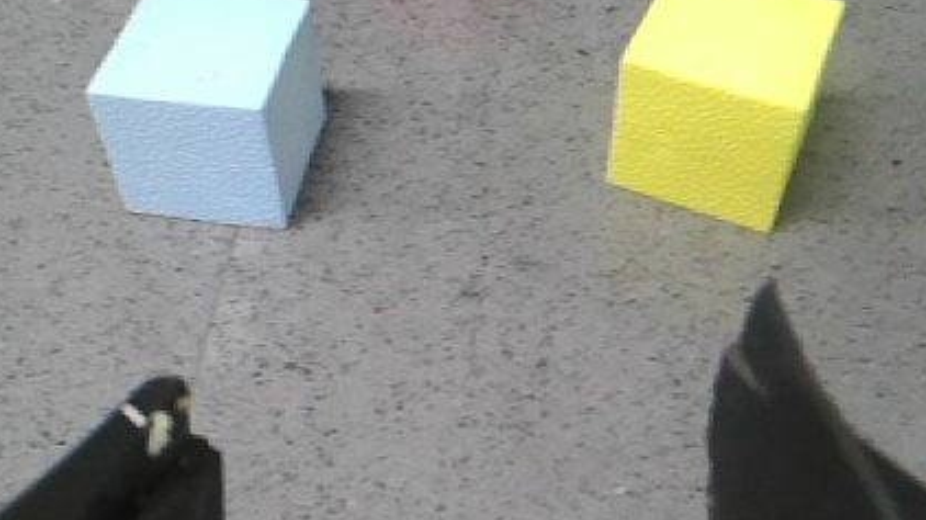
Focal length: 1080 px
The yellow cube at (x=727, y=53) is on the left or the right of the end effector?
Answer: Right
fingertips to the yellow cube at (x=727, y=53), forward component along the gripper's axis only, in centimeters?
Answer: 24.5 centimeters
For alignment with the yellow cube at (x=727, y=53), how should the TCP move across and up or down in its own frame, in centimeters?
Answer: Right 9.1 centimeters, then down 2.4 centimeters
